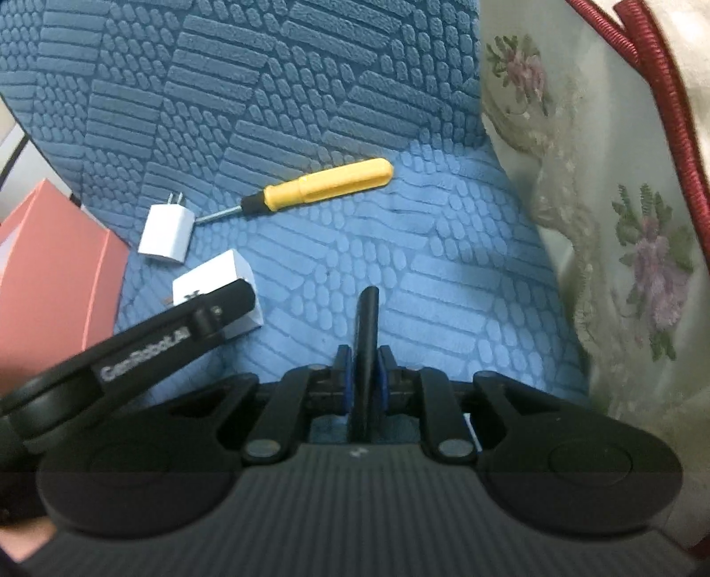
I want to know how far point <570, 257> is from the camera. (in centimeters) A rough figure will do. Answer: 17 cm.
Which lies at the greater depth: point <397, 97> or the black stick near <364, 337>? Answer: Point <397, 97>.
Is point <227, 406> further away from the camera than point <627, 354>? Write 1 for yes and 0 for no. Answer: 0
Work out how far point <588, 326> is from the camera's viewpoint. (in centimeters) A rough figure will do. Answer: 15 cm.
Work out how far point <634, 223> is from the camera's viewpoint. (in centimeters) A rough figure will do. Answer: 11 cm.
I'm wondering how far point <570, 257> is from the black stick near <364, 337>. (in centimeters) A rough figure will do. Answer: 13 cm.
